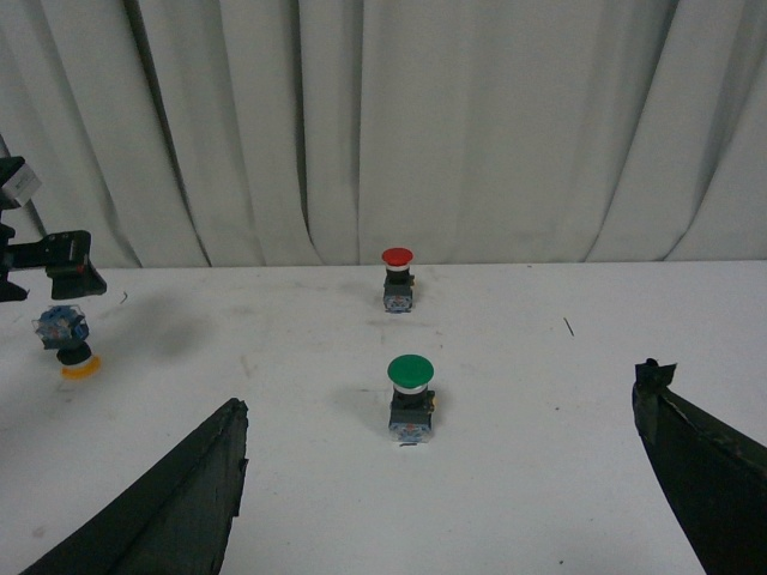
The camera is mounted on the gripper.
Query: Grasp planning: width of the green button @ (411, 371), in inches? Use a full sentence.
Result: Width-wise, the green button @ (411, 371) comes in at 1.5 in.
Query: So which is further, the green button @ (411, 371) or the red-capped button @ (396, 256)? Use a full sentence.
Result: Of the green button @ (411, 371) and the red-capped button @ (396, 256), the one farther from the camera is the red-capped button.
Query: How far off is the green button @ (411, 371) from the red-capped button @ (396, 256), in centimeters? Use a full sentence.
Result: The estimated distance from the green button @ (411, 371) to the red-capped button @ (396, 256) is 21.7 cm.
